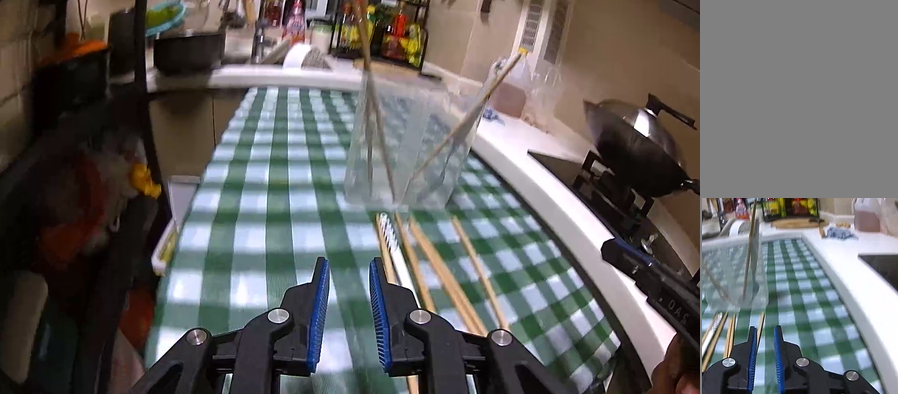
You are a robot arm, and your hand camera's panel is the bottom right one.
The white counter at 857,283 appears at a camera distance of 31.4cm.
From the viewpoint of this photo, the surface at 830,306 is 34.2cm away.
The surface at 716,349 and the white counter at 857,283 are 29.3cm apart.
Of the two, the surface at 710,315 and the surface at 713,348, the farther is the surface at 710,315.
